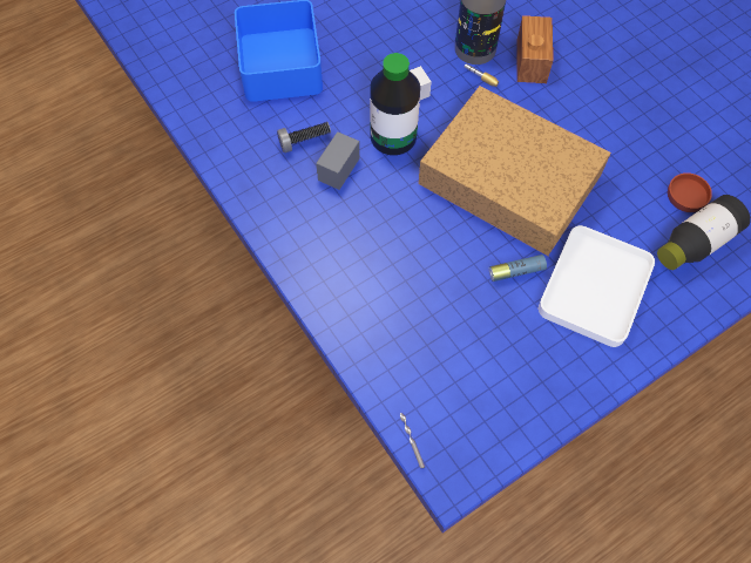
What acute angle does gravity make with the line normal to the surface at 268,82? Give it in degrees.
90

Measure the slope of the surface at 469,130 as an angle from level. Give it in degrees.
0

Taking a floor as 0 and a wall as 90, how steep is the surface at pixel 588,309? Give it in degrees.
0

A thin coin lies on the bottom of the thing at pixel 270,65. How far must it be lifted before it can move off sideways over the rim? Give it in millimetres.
50

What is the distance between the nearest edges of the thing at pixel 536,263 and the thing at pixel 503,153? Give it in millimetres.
9

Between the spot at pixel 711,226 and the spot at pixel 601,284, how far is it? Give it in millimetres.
139

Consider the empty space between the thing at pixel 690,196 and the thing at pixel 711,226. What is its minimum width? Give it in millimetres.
7

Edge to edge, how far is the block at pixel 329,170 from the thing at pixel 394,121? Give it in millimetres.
26

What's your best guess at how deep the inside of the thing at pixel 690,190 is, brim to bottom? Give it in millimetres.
9

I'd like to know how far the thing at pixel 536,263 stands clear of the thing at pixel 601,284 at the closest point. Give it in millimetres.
9

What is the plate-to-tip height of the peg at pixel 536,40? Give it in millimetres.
9

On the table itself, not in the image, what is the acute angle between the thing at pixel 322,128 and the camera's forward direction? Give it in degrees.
69

